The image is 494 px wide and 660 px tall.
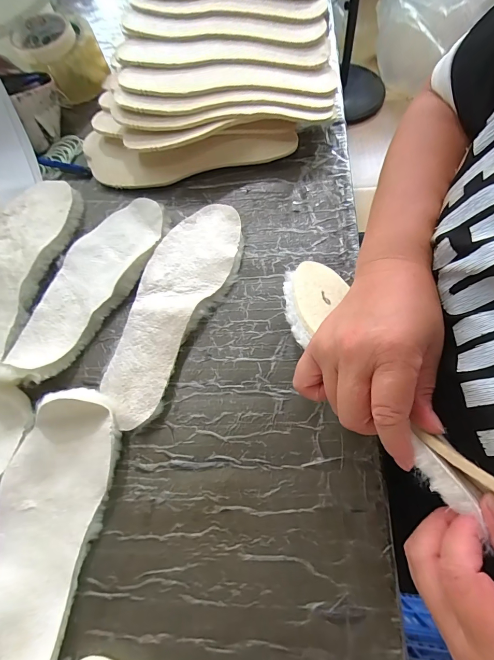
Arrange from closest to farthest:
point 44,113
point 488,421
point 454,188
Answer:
point 488,421 → point 454,188 → point 44,113

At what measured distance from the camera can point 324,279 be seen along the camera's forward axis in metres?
0.350

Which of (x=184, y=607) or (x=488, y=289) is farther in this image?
(x=184, y=607)

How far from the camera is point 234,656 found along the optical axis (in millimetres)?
258

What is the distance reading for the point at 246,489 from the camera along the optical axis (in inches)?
12.05

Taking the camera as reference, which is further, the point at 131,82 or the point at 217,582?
the point at 131,82

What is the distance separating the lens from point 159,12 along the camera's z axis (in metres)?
0.478

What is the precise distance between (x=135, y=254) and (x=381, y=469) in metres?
0.355

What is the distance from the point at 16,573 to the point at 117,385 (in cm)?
17.1

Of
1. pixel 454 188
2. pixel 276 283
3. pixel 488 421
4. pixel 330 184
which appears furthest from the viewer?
pixel 330 184

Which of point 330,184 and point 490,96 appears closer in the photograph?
point 490,96

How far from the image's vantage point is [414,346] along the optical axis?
0.188 m

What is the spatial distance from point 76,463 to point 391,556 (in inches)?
11.31

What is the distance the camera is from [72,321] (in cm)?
38.5

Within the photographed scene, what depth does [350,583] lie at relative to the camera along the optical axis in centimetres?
26.6

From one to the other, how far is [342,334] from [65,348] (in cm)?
30.1

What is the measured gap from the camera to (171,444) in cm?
33.3

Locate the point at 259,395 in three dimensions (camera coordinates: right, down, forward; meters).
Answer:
(0.013, 0.067, 0.340)

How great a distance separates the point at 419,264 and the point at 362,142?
1.530m

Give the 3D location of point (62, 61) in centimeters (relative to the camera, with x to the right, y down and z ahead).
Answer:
(-25.0, -36.5, 49.2)

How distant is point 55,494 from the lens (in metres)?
0.311

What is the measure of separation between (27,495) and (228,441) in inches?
7.27

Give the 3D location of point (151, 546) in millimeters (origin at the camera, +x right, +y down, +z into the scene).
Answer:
(-83, 192, 299)
